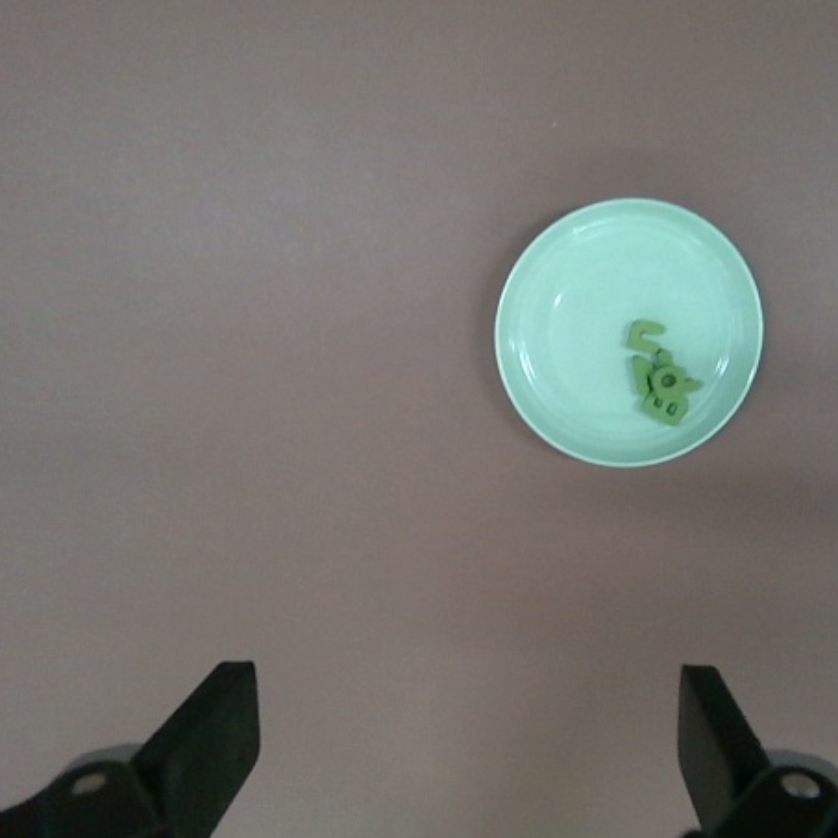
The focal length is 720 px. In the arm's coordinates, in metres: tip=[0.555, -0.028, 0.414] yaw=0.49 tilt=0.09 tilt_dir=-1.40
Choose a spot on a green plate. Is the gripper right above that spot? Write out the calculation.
Green plate: pixel (620, 261)
Spot straight below the gripper: (514, 424)
Error right in the picture ≈ 0.084 m
Error up in the picture ≈ 0.125 m
Picture right, in the arm's axes = (cos(yaw), sin(yaw)) = (cos(0.49), sin(0.49)) = (0.882, 0.471)
Picture up, in the arm's axes = (-sin(yaw), cos(yaw)) = (-0.471, 0.882)
Move = error right * picture right + error up * picture up = 0.084 * (0.882, 0.471) + 0.125 * (-0.471, 0.882) = (0.015, 0.150) m
Target = tip + move = (0.555, -0.028) + (0.015, 0.150) = (0.570, 0.122) m
Distance to move = sqrt(0.015^2 + 0.150^2) = 0.151 m
Lined up (within 0.02 m)? 0.151 >= 0.02, so no
